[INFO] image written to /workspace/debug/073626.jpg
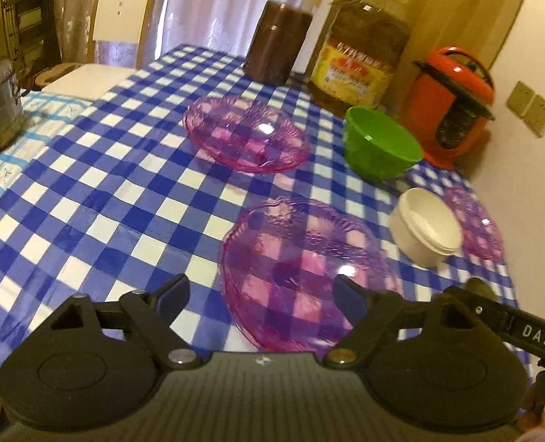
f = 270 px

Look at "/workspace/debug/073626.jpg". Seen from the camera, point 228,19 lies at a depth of 118.6 centimetres.
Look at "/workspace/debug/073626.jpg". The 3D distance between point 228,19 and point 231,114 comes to 121.4 centimetres.
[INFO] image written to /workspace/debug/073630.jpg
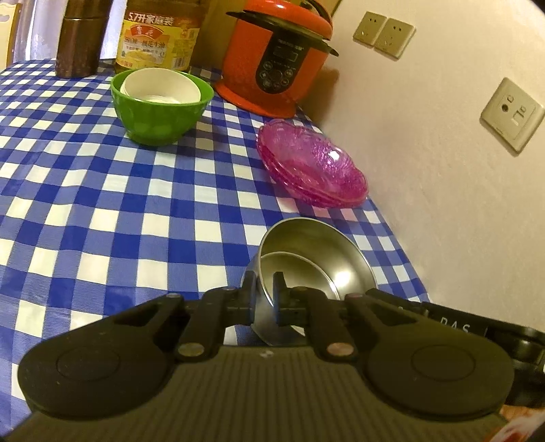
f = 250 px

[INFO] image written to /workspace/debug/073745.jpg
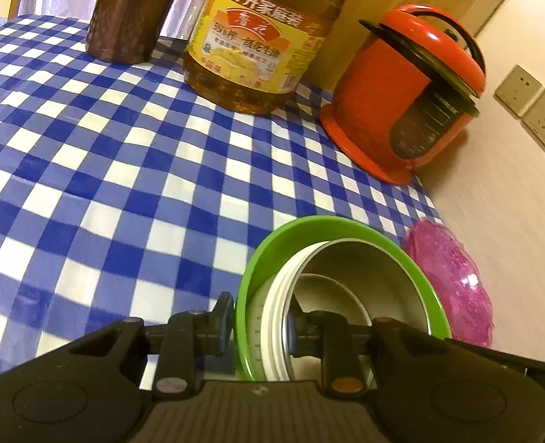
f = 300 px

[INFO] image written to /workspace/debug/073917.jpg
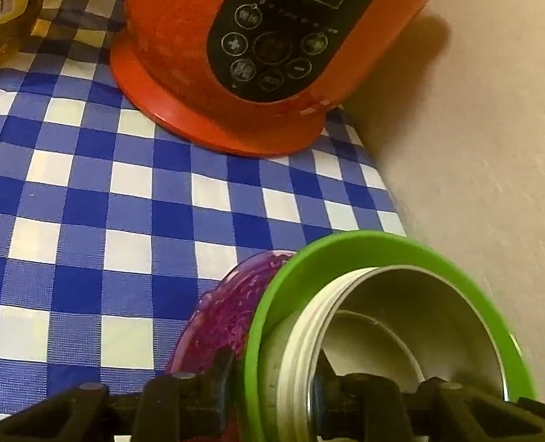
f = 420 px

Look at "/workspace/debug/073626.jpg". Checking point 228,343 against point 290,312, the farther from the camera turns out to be point 290,312.
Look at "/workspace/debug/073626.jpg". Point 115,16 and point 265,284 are 148.0 centimetres apart.
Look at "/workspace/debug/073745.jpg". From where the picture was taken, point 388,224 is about 39.0 centimetres away.
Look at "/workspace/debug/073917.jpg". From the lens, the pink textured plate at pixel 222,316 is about 16.6 centimetres away.
